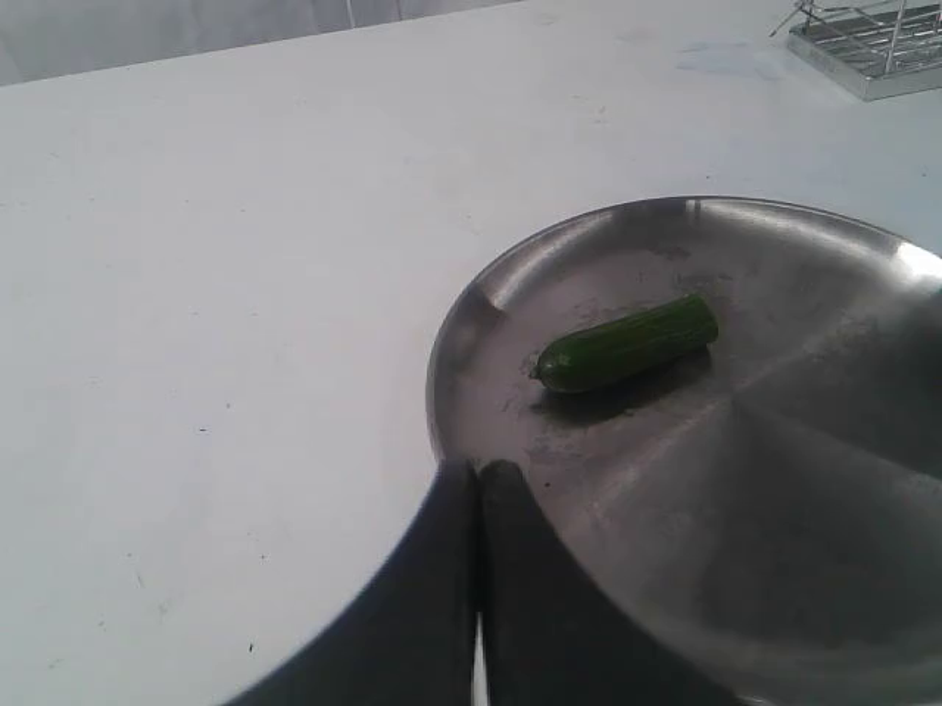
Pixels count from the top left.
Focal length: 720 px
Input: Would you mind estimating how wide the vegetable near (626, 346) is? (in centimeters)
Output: Somewhere near 2.7 cm.
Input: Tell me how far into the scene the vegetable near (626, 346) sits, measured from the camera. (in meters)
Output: Estimated at 0.305 m.
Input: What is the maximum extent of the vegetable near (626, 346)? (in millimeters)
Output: 87 mm, roughly.
